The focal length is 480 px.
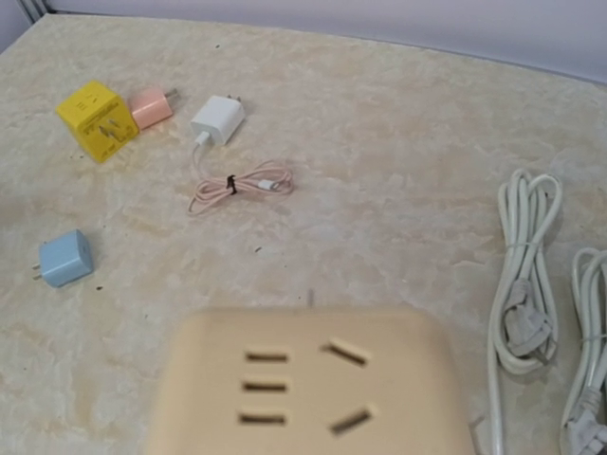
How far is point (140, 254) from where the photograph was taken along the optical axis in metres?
0.436

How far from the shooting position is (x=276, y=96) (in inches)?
20.84

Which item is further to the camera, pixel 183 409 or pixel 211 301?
pixel 211 301

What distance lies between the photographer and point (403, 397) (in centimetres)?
7.6

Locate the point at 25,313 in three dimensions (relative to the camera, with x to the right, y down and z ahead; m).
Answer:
(-0.260, 0.081, 0.420)

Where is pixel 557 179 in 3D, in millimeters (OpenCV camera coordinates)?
(215, -40, 373)

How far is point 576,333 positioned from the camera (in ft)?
1.083

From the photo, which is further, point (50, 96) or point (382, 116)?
point (50, 96)

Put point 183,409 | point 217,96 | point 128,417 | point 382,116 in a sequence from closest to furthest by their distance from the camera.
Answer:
point 183,409 < point 128,417 < point 382,116 < point 217,96

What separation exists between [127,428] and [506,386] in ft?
0.932

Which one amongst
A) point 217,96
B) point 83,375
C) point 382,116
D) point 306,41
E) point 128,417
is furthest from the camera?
point 306,41

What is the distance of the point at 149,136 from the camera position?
527 mm

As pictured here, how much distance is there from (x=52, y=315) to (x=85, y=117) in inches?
8.07

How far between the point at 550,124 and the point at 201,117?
356 mm

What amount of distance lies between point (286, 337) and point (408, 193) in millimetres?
360

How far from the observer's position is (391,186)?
434 millimetres

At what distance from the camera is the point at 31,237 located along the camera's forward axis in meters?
0.472

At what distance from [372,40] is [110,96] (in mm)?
314

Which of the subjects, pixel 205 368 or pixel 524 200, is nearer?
pixel 205 368

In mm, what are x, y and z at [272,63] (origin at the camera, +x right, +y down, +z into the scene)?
(-31, -197, 566)

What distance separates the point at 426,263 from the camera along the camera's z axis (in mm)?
385

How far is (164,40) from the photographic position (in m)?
0.641

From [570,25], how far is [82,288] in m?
0.565
